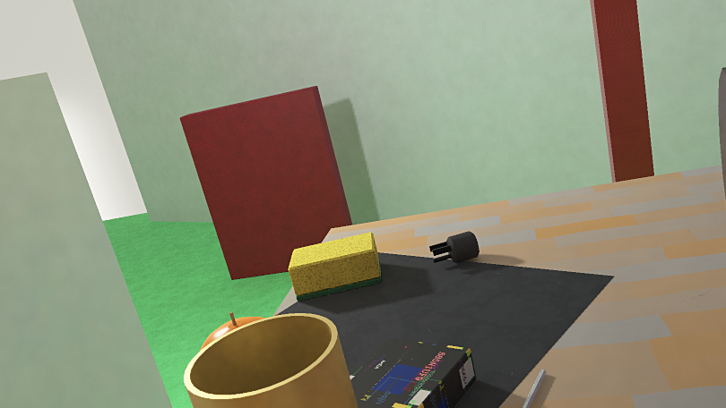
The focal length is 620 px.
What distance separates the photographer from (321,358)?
11.71 inches

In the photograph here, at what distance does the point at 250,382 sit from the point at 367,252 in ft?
0.919

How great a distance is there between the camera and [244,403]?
0.923 feet

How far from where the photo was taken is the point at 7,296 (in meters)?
0.743

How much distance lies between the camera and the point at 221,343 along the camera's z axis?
34.5 cm

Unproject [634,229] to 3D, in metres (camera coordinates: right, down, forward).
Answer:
(0.270, 0.025, 0.616)

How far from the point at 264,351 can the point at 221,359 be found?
0.026 meters

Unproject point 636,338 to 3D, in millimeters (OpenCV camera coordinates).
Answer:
(194, 95, 437)

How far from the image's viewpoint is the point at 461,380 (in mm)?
417

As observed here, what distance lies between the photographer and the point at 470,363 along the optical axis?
42.7 centimetres

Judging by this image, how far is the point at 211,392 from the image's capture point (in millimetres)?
336

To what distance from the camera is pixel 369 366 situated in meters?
0.435

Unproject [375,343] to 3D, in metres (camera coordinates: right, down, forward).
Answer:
(0.010, 0.117, 0.519)

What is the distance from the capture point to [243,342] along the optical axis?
1.158ft

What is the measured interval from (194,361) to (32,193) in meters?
0.599

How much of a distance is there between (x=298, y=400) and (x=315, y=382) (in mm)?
11
